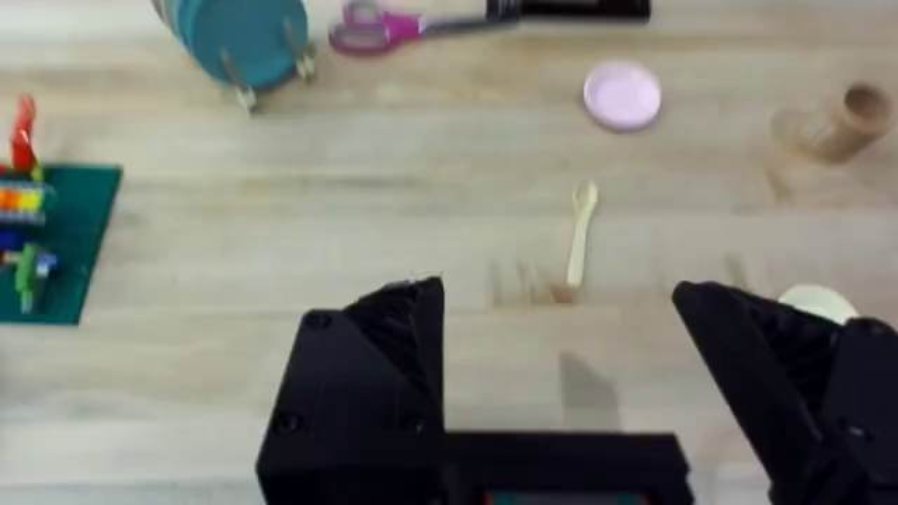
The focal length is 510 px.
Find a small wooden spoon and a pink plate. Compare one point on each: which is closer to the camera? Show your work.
Small wooden spoon: pixel (581, 234), depth ~ 48.0 cm
Pink plate: pixel (622, 96), depth ~ 53.2 cm
Compare the depths: 48.0 < 53.2
Closer to the camera: small wooden spoon
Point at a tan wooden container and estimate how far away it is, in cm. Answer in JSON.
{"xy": [846, 119], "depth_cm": 46.6}
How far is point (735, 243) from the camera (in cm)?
48.0
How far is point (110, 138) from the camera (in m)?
0.513
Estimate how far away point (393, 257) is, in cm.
47.2
